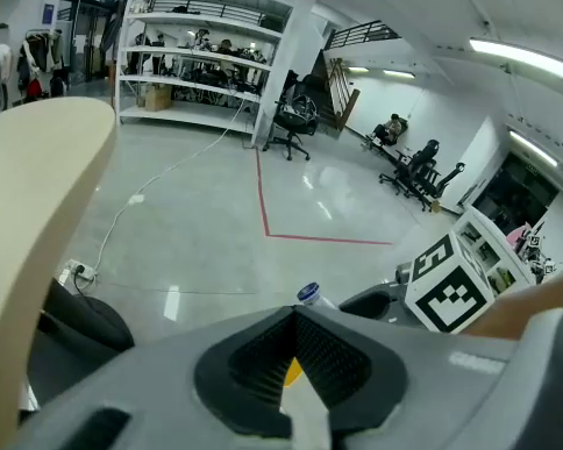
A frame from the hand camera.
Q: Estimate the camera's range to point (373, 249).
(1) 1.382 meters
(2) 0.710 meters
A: 1
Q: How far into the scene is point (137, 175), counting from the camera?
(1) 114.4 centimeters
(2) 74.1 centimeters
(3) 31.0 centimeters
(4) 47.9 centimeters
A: 1
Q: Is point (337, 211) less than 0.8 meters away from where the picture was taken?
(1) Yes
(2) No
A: 2
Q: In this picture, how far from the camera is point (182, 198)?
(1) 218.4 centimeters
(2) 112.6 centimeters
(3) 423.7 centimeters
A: 2
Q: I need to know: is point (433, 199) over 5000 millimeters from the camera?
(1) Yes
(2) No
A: 2
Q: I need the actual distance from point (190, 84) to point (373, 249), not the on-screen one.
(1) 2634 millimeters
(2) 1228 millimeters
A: 1
